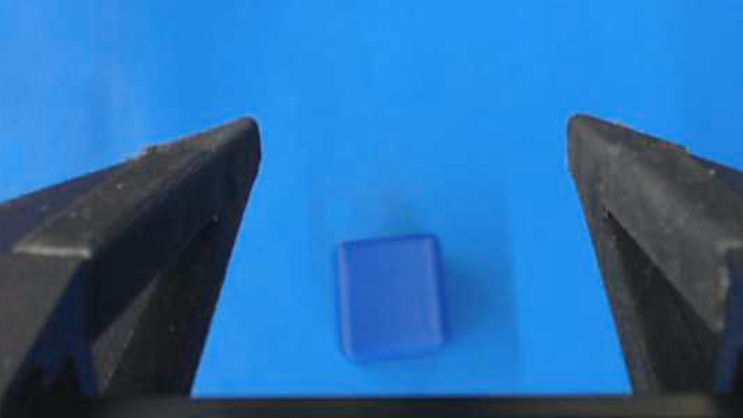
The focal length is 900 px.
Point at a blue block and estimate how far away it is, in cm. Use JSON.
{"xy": [390, 276], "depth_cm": 32.2}
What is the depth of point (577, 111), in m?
0.388
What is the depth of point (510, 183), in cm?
37.7
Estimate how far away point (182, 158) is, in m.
0.126
